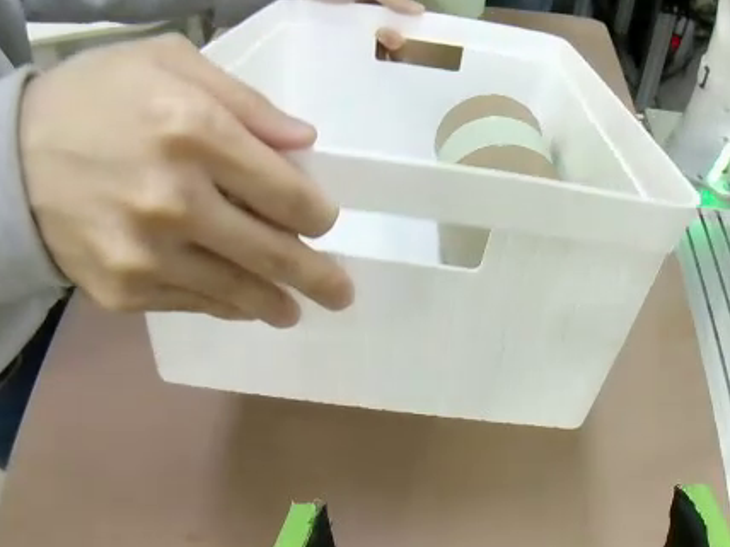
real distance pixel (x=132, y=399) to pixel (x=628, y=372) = 42.3 cm
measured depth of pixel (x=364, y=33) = 52.3 cm
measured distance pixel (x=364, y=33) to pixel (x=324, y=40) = 3.6 cm
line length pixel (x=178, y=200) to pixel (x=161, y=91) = 3.6 cm
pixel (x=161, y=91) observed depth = 18.4 cm
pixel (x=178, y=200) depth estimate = 18.4 cm
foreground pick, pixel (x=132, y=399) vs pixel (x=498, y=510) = Pixel (x=498, y=510)
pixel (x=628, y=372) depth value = 48.5 cm
